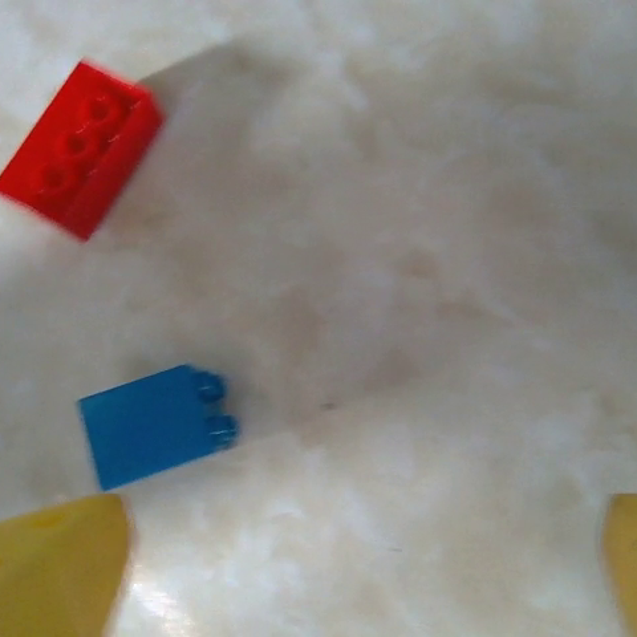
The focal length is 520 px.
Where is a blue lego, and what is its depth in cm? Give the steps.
Position in the image: (159, 421)
Edge pixels: (90, 445), (222, 401)
Size in pixels = sqrt((222 - 90)**2 + (445 - 401)**2) = 139 px
True size ~ 4.8 cm
Depth = focal length * true size / size in pixels = 520 * 4.8 / 139 = 18.0 cm
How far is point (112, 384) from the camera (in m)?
0.203
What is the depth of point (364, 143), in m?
0.227
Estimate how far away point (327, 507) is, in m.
0.198
